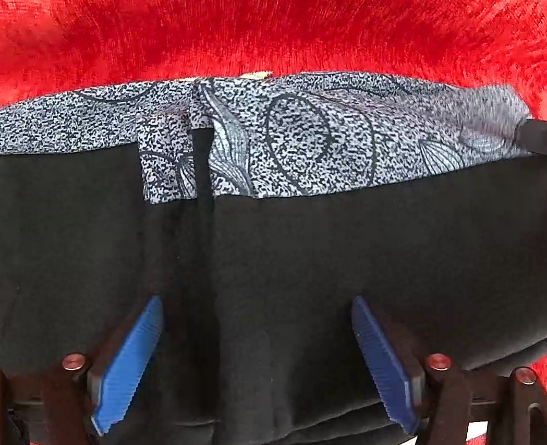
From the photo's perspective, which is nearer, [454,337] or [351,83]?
[454,337]

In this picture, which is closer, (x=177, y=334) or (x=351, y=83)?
(x=177, y=334)

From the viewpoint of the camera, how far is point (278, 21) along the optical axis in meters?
0.17

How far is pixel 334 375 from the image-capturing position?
4.32 inches

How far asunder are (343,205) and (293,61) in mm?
110

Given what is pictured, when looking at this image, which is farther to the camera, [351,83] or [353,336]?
[351,83]

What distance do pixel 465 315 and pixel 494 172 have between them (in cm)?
8.1

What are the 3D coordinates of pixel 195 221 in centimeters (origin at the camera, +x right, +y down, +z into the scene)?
(-3.1, 0.0, 12.7)

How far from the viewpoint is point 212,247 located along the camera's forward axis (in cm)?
11.9

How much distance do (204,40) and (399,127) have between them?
12.8 cm

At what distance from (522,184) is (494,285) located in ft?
0.22

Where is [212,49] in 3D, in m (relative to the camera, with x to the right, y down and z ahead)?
(-0.037, -0.108, 0.178)

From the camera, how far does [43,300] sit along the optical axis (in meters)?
0.12

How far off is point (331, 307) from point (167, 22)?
176 millimetres

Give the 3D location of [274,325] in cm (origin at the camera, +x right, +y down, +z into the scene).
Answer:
(0.1, 3.8, 11.4)

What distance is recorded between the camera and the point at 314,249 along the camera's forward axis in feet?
0.41

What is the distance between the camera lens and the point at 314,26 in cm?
17.0

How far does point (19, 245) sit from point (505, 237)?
0.24 meters

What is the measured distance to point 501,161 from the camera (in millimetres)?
145

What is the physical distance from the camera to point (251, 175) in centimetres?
12.7

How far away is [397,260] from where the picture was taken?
4.89 inches
